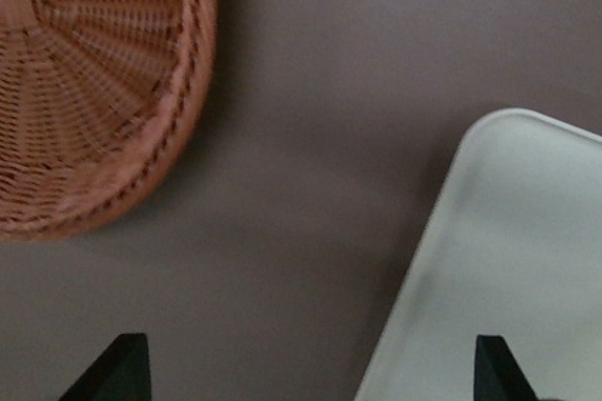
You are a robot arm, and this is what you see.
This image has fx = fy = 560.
* **Image up/down needed from the gripper axis for the reddish-brown basket at (26, 29):** up
* **the reddish-brown basket at (26, 29) horizontal side vs hand:** left
* **the reddish-brown basket at (26, 29) forward distance from tips along the tool axis (cm):** 21.4
